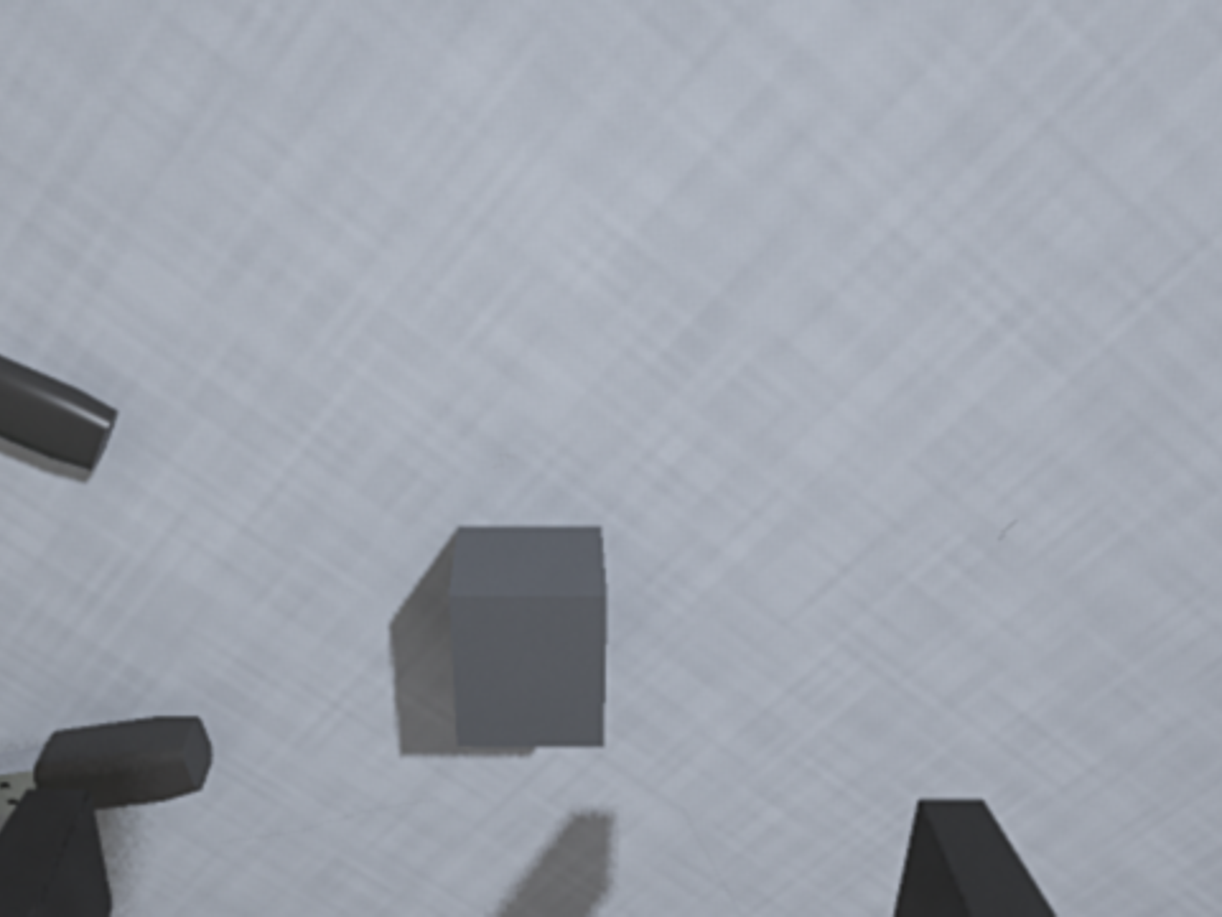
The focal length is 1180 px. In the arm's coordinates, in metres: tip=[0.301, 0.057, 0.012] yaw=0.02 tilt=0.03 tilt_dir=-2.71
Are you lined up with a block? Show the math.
Block: at (530, 635)
Spot straight below the gripper: (511, 632)
Offset right in the image: about 0.002 m
Offset up in the image: about 0.000 m
Image right, in the arm's axes = (cos(yaw), sin(yaw)) = (cos(0.02), sin(0.02)) = (1.000, 0.020)
Image up, in the arm's axes = (-sin(yaw), cos(yaw)) = (-0.020, 1.000)
Move = offset right * image right + offset up * image up = 0.002 * (1.000, 0.020) + 0.000 * (-0.020, 1.000) = (0.002, 0.000) m
New position = tip + move = (0.301, 0.057) + (0.002, 0.000) = (0.303, 0.057) m
Distance to move = sqrt(0.002^2 + 0.000^2) = 0.002 m
Lined up (within 0.02 m)? 0.002 < 0.02, so yes
